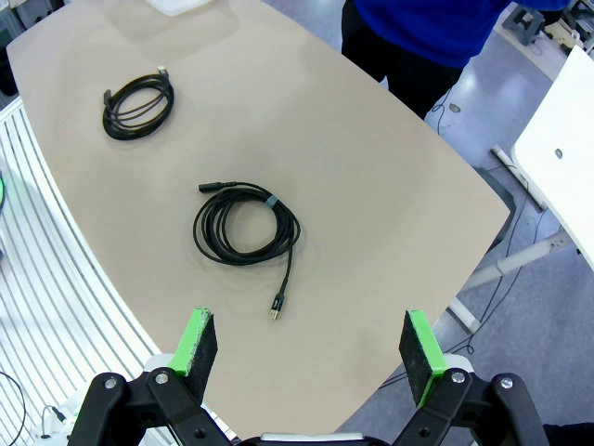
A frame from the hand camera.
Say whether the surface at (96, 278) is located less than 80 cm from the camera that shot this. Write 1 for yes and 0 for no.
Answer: 1
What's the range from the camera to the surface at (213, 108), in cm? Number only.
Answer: 55
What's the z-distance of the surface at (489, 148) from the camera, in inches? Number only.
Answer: 71
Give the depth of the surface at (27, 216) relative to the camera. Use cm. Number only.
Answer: 58
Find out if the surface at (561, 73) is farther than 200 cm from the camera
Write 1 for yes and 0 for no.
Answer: 0
